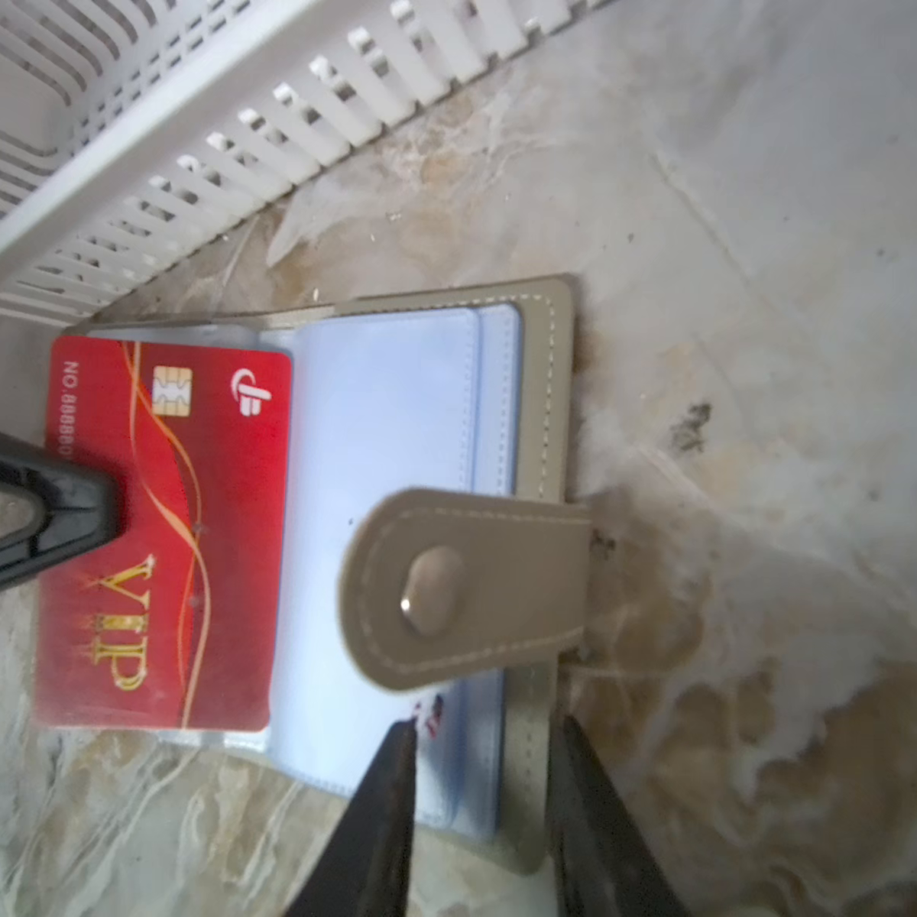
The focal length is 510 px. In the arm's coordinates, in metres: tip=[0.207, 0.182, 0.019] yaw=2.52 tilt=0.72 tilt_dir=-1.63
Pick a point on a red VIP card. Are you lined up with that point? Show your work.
Red VIP card: at (173, 540)
Where the gripper would land, going straight down: (491, 745)
Offset right in the image ≈ -0.077 m
Offset up in the image ≈ 0.034 m
Image right, in the arm's axes = (cos(yaw), sin(yaw)) = (cos(2.52), sin(2.52)) = (-0.813, 0.582)
Image up, in the arm's axes = (-sin(yaw), cos(yaw)) = (-0.582, -0.813)
Move = offset right · image right + offset up · image up = -0.077 · (-0.813, 0.582) + 0.034 · (-0.582, -0.813) = (0.043, -0.072) m
New position = tip + move = (0.207, 0.182) + (0.043, -0.072) = (0.250, 0.110) m
Length of the move = √(0.043² + (-0.072)²) = 0.084 m
Lined up (within 0.02 m)? 0.084 ≥ 0.02, so no
